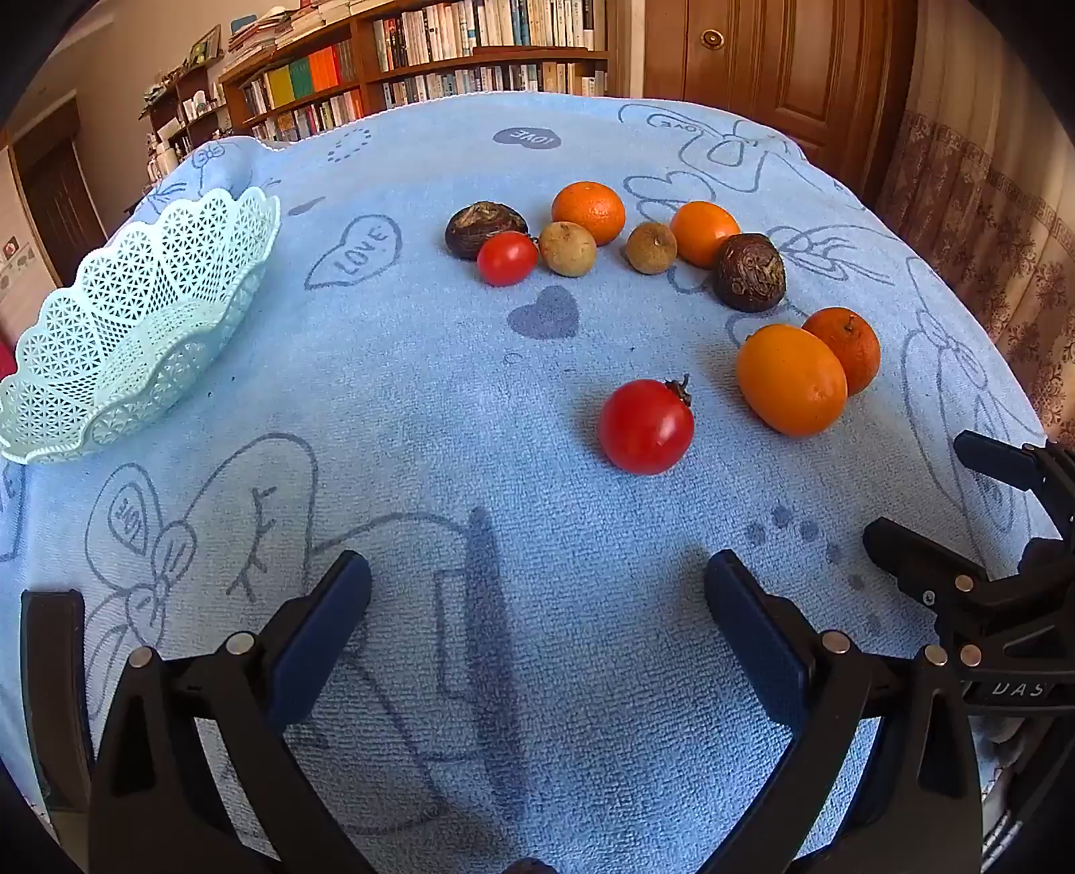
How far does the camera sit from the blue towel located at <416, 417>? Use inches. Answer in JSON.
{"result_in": 5.5}
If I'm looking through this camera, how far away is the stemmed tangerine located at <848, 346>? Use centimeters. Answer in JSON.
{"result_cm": 12.5}
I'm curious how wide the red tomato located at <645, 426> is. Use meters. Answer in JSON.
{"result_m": 0.030}
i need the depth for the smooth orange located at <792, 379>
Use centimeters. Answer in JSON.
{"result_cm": 11.6}
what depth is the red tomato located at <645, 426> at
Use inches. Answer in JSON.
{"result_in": 4.5}
